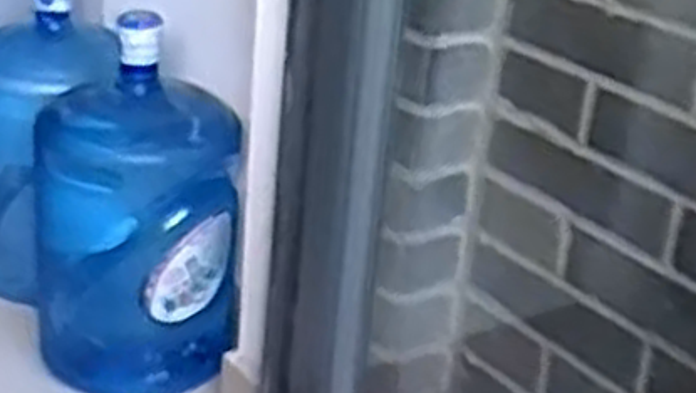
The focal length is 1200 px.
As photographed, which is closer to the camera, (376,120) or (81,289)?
(376,120)

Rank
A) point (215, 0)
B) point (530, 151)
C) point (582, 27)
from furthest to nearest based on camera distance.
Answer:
point (215, 0) → point (530, 151) → point (582, 27)

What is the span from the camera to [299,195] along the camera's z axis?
1.37m

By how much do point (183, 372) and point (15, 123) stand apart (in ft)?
1.47

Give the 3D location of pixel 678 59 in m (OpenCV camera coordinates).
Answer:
(0.279, -0.116, 1.026)

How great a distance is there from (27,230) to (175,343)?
1.082 feet

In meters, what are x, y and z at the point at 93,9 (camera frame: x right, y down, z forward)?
(-0.398, -0.292, 1.855)

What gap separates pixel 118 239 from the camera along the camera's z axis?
155.6 cm

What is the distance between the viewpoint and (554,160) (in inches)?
47.48

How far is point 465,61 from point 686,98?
236mm

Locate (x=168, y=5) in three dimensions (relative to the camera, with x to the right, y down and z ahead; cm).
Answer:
(-27.5, -29.1, 182.4)

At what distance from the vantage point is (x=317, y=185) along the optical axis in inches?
52.20

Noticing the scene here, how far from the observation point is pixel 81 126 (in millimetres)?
1518

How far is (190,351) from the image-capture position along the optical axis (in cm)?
162.9

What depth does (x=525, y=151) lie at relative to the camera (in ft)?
4.03

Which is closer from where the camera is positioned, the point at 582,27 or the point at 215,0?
the point at 582,27

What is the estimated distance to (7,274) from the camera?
5.940 feet

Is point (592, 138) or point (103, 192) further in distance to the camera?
point (103, 192)

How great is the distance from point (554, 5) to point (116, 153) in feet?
1.98

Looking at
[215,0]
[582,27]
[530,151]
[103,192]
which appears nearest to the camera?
[582,27]

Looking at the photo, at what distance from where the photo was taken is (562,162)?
1.20 m

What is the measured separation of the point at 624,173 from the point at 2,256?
102.8 centimetres

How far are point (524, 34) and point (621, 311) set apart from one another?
28.2cm
